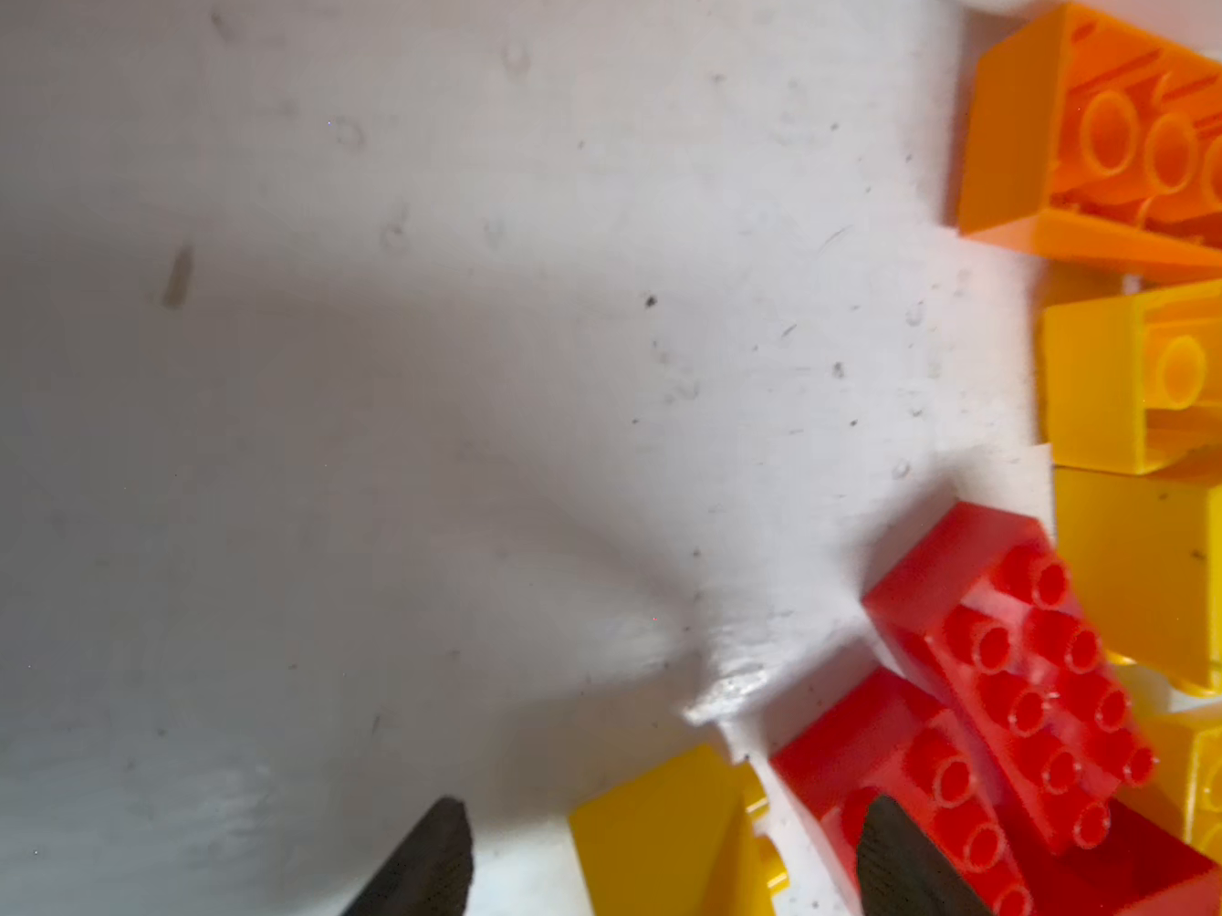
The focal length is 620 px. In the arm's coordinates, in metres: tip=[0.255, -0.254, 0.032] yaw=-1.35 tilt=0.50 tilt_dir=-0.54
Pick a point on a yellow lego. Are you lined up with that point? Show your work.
Yellow lego: pixel (670, 898)
Where the gripper would land: (623, 755)
Error right in the picture ≈ -0.001 m
Error up in the picture ≈ -0.008 m
Picture right, in the arm's axes = (cos(yaw), sin(yaw)) = (cos(-1.35), sin(-1.35)) = (0.219, -0.976)
Picture up, in the arm's axes = (-sin(yaw), cos(yaw)) = (0.976, 0.219)
Move = error right × picture right + error up × picture up = -0.001 × (0.219, -0.976) + (-0.008) × (0.976, 0.219) = (-0.008, -0.001) m
New position = tip + move = (0.255, -0.254) + (-0.008, -0.001) = (0.247, -0.255) m
Distance to move = √((-0.008)² + (-0.001)²) = 0.008 m
Lined up (within 0.02 m)? 0.008 < 0.02, so yes
